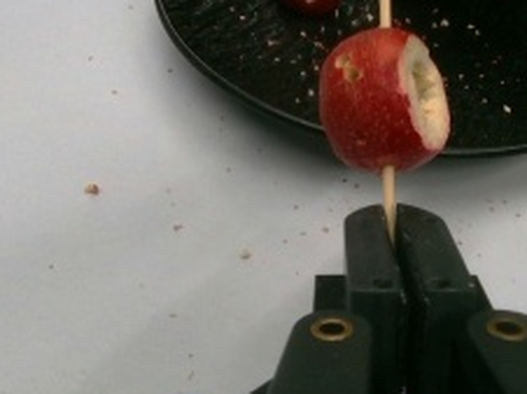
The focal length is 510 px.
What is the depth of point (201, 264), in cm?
15.3
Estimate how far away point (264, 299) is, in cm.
14.9
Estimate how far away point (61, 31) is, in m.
0.211
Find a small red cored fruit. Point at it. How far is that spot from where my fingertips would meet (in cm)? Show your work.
Where the fingertips would meet: pixel (381, 253), depth ≈ 11.4 cm
Small red cored fruit: pixel (383, 101), depth ≈ 8.3 cm
Ahead = object depth - fingertip depth = 8.3 - 11.4 = -3.1 cm
Right of the fingertips ≈ -0.2 cm
Down from the fingertips ≈ -2.7 cm
Straight-line distance = √(ahead² + right² + down²) = √((-3.1)² + (-0.2)² + (-2.7)²) = 4.1 cm
